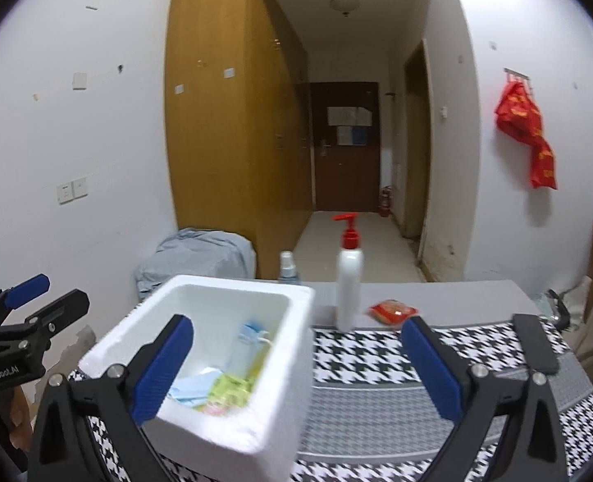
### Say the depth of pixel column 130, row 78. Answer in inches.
37.9 in

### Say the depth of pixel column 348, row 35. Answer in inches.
94.5 in

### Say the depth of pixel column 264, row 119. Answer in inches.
61.1 in

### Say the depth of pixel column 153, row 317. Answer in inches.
8.8 in

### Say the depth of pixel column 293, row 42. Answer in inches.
87.6 in

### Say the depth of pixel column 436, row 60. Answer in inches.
50.8 in

